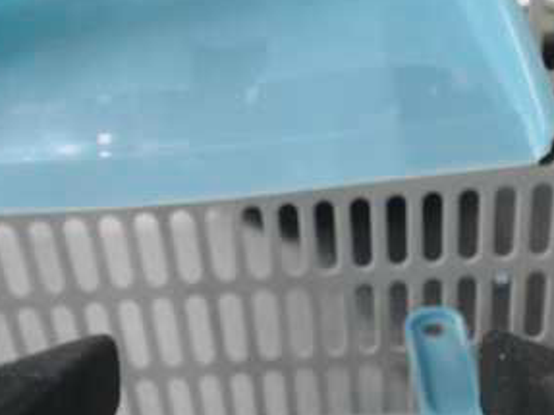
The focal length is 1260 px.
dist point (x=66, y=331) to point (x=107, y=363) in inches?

14.6

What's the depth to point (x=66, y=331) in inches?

20.2

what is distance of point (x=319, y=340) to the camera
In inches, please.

19.8

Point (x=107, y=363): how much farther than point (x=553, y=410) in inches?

1.0

